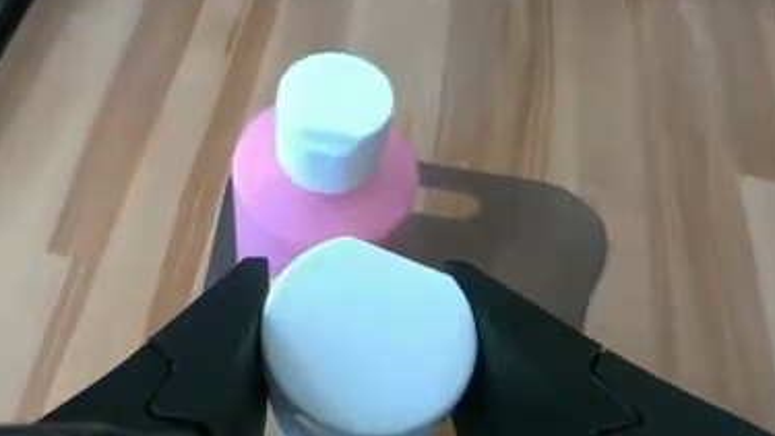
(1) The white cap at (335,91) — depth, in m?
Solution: roughly 0.159m
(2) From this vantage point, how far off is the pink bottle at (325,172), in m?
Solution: roughly 0.162m
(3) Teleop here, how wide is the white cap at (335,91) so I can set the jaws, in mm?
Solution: roughly 27mm
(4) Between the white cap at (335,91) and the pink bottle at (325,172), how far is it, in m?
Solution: roughly 0.019m
